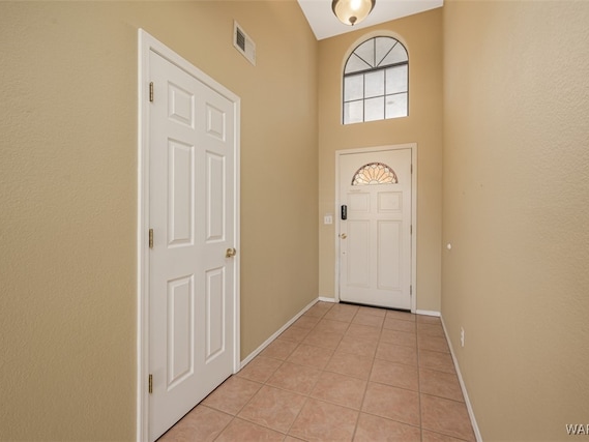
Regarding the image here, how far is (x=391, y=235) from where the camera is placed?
3.44m

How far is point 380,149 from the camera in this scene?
3.48 meters

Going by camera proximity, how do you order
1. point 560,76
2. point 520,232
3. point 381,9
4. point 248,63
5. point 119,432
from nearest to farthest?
point 560,76, point 520,232, point 119,432, point 248,63, point 381,9

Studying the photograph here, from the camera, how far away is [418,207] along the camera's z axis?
3312 mm

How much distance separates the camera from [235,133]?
2.02m

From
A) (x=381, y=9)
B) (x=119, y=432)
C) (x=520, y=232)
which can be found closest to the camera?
(x=520, y=232)

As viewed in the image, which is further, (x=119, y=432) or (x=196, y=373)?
(x=196, y=373)

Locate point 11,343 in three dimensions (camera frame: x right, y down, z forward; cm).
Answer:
(-97, 42, 87)

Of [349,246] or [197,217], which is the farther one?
[349,246]

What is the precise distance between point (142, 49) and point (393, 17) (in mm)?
3470

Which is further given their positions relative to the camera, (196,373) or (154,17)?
(196,373)

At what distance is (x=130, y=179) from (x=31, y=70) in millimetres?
494

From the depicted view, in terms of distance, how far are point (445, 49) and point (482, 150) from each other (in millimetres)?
2258

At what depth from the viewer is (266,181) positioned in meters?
2.46

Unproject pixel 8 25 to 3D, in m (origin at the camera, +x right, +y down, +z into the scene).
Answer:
(-0.96, -0.66, 0.86)

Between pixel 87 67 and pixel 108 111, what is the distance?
17 cm

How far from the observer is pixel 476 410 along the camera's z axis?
1.46m

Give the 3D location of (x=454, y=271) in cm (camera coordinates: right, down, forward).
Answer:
(140, 44, 226)

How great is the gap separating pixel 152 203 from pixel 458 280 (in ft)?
7.54

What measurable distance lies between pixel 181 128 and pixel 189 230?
616mm

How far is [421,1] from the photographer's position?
3123mm

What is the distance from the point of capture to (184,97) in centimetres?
157

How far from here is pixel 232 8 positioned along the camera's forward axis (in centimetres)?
198
